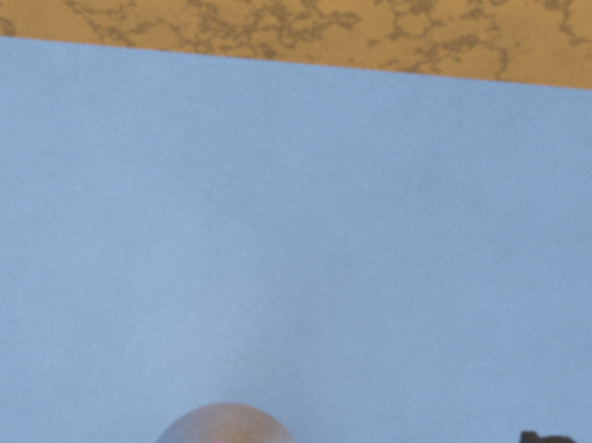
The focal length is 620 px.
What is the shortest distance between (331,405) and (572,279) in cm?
16.0

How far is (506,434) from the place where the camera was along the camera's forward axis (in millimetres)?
340

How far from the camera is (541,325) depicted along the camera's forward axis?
36.5cm

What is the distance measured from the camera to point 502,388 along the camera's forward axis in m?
0.350

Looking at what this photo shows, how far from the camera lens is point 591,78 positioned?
30.16 inches

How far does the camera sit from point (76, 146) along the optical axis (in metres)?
0.401

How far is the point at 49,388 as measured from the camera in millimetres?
340

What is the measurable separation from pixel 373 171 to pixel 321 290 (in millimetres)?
85

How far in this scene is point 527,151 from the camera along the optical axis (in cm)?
40.8

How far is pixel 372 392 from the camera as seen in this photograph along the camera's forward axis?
346 mm

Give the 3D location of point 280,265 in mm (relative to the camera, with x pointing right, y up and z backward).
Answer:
(-9, -26, -373)

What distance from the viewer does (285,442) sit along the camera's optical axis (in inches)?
9.38

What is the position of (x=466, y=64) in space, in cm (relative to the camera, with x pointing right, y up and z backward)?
(19.8, 18.3, -76.4)

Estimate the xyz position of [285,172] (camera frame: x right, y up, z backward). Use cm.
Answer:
(-0.7, 3.1, -39.8)
